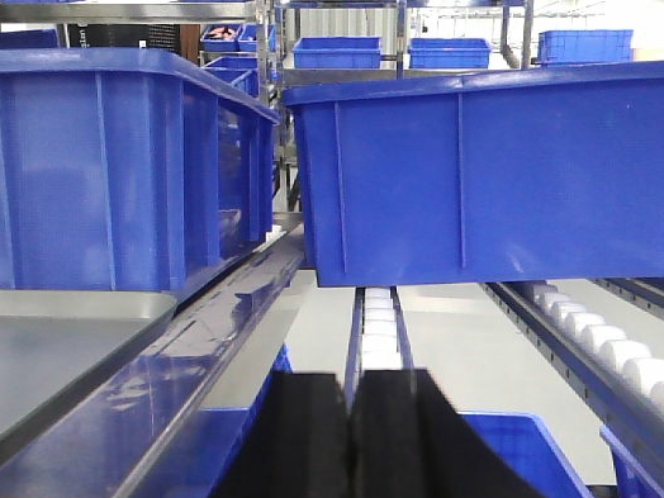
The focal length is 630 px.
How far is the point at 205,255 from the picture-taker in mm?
518

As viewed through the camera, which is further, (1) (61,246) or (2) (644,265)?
(2) (644,265)

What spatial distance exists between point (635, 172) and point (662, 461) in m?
0.288

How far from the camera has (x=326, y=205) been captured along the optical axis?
0.532 meters

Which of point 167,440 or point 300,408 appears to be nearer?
point 300,408

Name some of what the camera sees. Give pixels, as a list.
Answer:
- grey tray [25,352]

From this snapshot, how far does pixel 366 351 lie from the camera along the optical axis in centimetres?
36.7

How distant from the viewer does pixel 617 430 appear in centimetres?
33.5

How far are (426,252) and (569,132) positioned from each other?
0.491 ft

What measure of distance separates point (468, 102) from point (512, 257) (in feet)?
0.442

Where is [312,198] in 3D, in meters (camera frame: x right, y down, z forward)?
(-0.017, -0.043, 0.532)

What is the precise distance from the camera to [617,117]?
1.623 feet

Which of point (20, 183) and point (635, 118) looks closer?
point (20, 183)

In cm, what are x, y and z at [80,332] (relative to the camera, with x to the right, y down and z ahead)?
(-14.7, 4.9, 37.3)

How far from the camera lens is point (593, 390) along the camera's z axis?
371mm

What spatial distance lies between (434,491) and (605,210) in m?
0.484

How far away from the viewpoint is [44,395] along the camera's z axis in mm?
273

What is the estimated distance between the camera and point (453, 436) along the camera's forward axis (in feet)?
0.298
